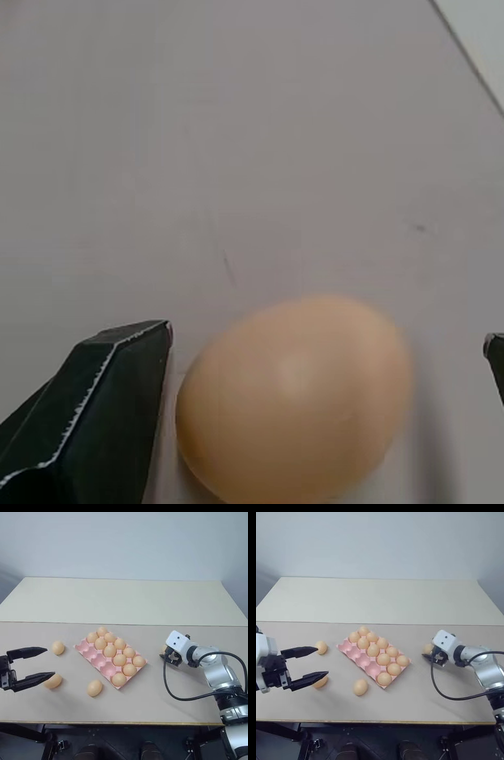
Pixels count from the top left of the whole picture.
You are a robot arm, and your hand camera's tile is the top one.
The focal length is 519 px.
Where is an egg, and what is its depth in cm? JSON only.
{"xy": [295, 399], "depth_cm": 8.6}
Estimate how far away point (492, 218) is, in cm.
16.9
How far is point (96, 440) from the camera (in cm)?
6.5
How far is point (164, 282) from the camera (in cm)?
11.3
